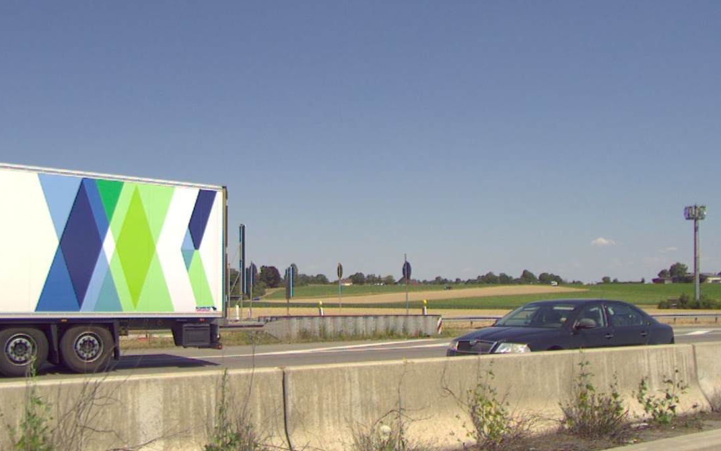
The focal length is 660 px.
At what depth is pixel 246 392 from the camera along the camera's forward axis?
5009mm

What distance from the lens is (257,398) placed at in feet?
16.6

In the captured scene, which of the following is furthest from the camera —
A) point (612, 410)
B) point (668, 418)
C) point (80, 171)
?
point (80, 171)

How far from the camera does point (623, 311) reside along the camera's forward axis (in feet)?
38.6

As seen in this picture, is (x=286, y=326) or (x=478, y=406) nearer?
(x=478, y=406)

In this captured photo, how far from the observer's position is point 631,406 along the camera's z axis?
25.5 ft

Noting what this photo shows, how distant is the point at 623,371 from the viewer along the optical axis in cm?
801

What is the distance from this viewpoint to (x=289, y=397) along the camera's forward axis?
5204 mm

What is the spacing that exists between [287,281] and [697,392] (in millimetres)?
28159

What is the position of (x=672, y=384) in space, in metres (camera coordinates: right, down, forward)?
(3.74, 1.87, 8.41)

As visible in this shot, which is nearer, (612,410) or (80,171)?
(612,410)

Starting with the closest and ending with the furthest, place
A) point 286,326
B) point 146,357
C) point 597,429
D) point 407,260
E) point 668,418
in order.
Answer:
1. point 597,429
2. point 668,418
3. point 146,357
4. point 286,326
5. point 407,260

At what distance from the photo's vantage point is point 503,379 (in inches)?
263

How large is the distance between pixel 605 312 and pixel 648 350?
113 inches

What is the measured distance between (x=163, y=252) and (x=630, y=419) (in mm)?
9815

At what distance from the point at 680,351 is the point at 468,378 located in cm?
373

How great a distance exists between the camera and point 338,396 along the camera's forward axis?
5.62m

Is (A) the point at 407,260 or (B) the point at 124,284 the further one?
(A) the point at 407,260

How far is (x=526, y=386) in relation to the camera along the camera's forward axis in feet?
22.8

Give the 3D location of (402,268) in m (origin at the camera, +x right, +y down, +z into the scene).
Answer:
(1.78, 1.86, 29.72)

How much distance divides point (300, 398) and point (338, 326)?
66.5 ft

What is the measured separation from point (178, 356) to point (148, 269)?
3000mm

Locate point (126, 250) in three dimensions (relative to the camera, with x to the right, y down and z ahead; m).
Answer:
(-4.95, 0.50, 13.49)
